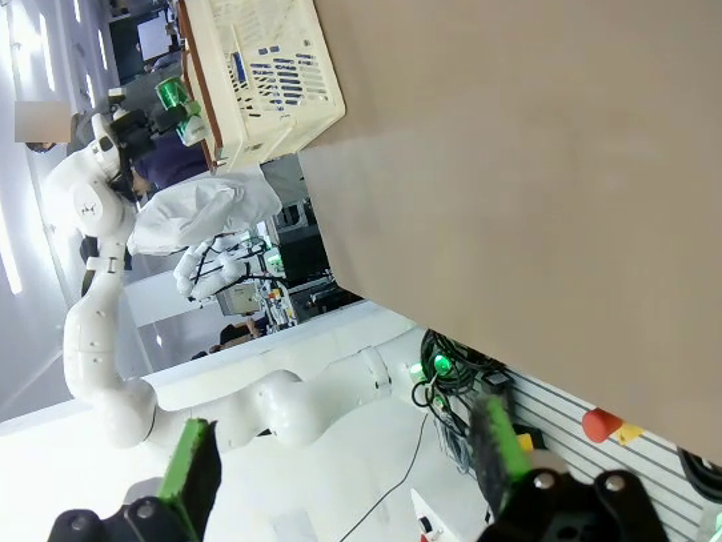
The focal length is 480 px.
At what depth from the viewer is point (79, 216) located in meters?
0.771

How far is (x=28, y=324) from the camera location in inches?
107.90

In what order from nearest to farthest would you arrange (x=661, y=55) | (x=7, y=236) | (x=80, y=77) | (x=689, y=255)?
(x=661, y=55) → (x=689, y=255) → (x=7, y=236) → (x=80, y=77)

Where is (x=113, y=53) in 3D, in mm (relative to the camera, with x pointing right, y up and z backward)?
(-3099, 2776, -5056)

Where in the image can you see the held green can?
[173,96]

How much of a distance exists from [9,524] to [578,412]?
2.150 meters

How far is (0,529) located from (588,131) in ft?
7.707

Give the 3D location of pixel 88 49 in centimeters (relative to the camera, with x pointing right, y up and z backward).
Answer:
(-331.1, 274.5, -475.9)

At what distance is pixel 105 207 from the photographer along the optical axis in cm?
77.8

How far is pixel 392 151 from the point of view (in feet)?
1.989

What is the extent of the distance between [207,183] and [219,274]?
4.678ft

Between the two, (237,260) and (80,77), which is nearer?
(237,260)

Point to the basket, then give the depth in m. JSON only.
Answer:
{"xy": [263, 72], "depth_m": 0.638}

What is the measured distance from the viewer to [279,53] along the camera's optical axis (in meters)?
0.644

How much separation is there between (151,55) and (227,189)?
15.283 ft

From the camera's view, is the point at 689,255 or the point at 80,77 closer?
the point at 689,255

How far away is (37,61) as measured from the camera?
3.676 m

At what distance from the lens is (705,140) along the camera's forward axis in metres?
0.208

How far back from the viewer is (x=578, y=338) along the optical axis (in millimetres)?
370
